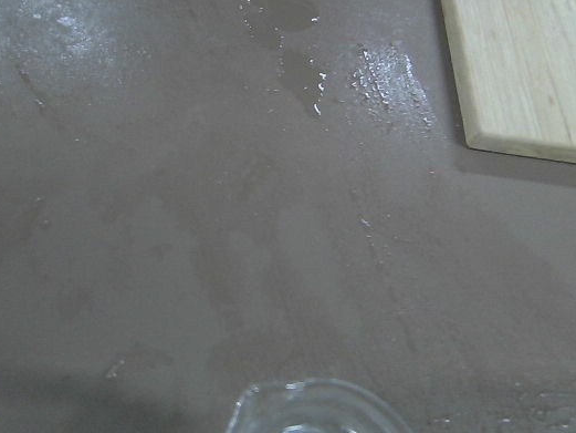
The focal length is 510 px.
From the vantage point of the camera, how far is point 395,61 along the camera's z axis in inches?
14.66

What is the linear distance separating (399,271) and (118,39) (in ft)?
0.770

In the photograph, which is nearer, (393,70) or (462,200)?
(462,200)

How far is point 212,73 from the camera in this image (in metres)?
0.336

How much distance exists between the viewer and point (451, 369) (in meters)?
0.265

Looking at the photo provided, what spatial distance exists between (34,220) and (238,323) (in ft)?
0.391

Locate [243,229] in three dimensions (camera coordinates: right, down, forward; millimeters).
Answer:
(-25, 7, 282)

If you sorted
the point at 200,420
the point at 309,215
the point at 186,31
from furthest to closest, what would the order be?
the point at 186,31 → the point at 309,215 → the point at 200,420

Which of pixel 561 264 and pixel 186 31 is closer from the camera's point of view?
pixel 561 264

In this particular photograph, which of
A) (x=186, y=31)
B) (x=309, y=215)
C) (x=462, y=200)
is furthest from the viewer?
(x=186, y=31)

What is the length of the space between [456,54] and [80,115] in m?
0.263

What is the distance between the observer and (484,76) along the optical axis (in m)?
0.355

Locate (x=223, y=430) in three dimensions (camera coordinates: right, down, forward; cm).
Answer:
(-2.9, 9.6, 23.0)

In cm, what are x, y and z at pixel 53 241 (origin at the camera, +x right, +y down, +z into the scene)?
(-12.0, 1.3, 25.8)

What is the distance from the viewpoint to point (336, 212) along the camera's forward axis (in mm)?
299

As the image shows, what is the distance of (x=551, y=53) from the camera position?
0.380 m

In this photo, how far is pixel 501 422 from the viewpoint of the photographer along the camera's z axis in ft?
0.840

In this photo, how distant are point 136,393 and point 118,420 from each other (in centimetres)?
1.3

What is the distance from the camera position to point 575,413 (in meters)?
0.266

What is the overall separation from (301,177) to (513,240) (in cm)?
13.3

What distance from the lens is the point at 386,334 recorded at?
267 millimetres

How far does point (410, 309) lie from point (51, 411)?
7.15 inches
